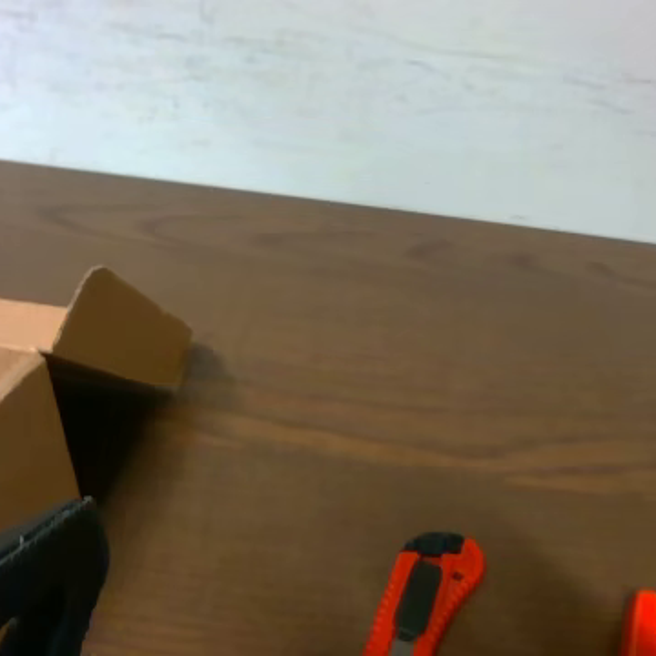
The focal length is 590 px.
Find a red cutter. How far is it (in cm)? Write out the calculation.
Position in the image: (438, 571)
Edge pixels: (388, 585), (454, 610)
Apparent size = sqrt((454 - 388)**2 + (610 - 585)**2) = 71 px
Physical size ~ 2.9 cm
Distance = focal length * physical size / apparent size = 590 * 2.9 / 71 = 24.1 cm
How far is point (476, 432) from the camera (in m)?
0.345
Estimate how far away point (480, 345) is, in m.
0.419
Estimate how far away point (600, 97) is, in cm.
52.4
